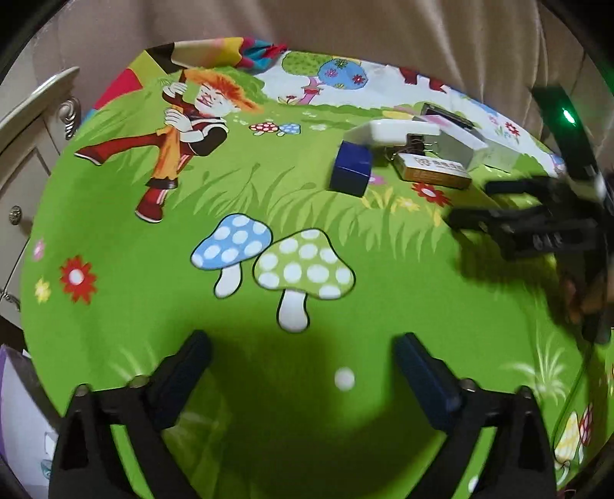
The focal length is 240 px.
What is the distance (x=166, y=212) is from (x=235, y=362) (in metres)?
0.129

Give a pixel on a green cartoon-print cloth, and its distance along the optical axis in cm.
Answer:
[127, 238], 13.9 cm

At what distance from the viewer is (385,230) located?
0.156m

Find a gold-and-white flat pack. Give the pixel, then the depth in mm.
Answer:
(433,169), 183 mm

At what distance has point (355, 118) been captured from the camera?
10.89 inches

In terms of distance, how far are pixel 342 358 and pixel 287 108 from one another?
1.099 feet

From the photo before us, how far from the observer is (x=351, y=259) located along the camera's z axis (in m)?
0.142

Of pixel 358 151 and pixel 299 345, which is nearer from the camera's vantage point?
pixel 299 345

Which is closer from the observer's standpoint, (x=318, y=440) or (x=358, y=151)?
(x=318, y=440)

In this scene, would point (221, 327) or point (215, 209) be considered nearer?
point (221, 327)

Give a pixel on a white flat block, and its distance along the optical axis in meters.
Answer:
[391, 132], 0.166 meters

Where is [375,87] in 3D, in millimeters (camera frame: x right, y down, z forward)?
(141, -347, 350)

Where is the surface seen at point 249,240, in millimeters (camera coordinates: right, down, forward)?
(-34, -16, 150)

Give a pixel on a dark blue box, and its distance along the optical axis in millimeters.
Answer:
[351,169], 159 millimeters

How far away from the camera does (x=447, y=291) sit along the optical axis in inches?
5.12

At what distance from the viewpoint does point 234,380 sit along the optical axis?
10.2 cm

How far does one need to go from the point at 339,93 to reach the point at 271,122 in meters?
0.189

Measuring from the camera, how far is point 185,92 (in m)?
0.202

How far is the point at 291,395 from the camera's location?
9.9 cm

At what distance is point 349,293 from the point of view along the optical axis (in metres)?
0.129

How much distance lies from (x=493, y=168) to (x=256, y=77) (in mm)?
425

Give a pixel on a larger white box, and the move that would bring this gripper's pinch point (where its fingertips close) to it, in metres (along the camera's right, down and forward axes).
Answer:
(460, 144), offset (0.176, -0.170, 0.065)
